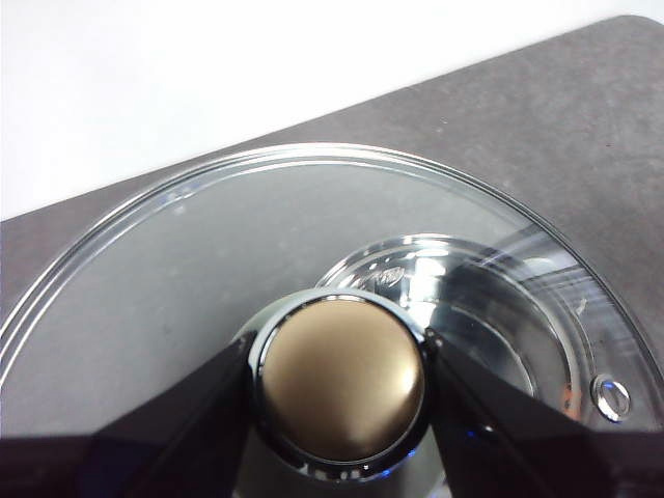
What depth would a depth sensor at the camera report for the lid at pixel (208,258) (cm)? Leave out the unit. (Use skip if it's out of view.)
20.6
distance from camera to the surface at (103,163) (cm)? Leave out the unit.
71.1
